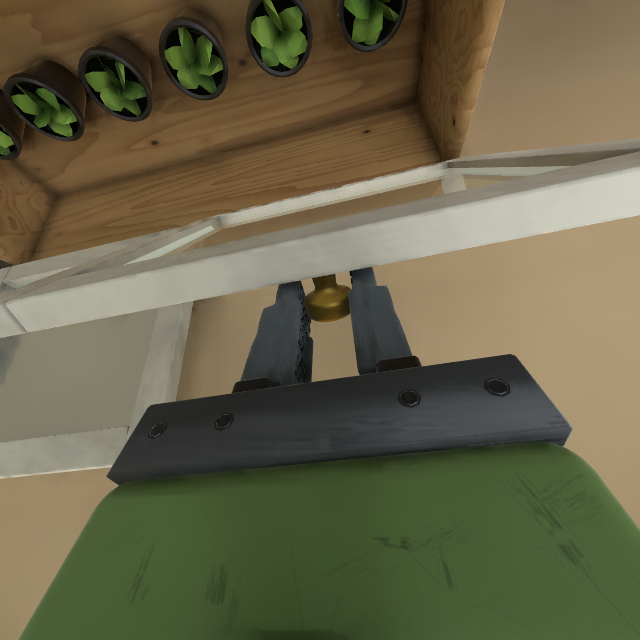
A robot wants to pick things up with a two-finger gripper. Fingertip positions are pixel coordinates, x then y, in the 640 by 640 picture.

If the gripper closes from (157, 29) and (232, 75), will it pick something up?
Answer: Yes

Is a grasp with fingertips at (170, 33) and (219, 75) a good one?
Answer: No

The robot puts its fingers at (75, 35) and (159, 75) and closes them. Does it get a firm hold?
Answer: Yes

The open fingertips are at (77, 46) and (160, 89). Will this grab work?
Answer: Yes

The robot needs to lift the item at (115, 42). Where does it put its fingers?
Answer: [[78, 46], [157, 104]]

